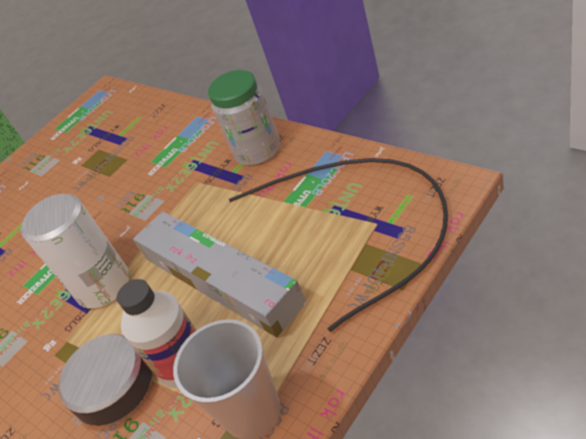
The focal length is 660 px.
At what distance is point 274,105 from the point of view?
2.498m

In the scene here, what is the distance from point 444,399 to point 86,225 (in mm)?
1088

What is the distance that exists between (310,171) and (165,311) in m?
0.284

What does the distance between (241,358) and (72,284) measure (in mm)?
229

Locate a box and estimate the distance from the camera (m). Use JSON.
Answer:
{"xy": [222, 273], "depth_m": 0.668}

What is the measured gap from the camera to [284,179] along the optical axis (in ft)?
2.607

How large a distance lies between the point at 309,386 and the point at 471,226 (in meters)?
0.239

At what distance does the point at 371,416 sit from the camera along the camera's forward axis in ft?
5.059

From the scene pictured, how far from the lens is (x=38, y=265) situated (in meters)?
0.819

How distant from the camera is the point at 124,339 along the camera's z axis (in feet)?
2.127

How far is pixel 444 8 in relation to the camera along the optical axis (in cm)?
263.5

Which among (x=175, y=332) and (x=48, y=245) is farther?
(x=48, y=245)

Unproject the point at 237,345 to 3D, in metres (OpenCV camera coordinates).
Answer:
(-0.048, 0.109, 0.574)

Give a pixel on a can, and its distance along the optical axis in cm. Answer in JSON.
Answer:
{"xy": [104, 380], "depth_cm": 62.1}

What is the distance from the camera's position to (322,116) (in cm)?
223.4

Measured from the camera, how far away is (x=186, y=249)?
27.84 inches

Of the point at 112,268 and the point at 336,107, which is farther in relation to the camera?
the point at 336,107

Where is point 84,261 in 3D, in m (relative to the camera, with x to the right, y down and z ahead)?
(-0.215, 0.043, 0.686)

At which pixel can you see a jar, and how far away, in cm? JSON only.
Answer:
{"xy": [244, 117], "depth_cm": 77.8}

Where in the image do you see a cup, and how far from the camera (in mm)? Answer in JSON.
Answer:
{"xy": [225, 370], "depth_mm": 590}
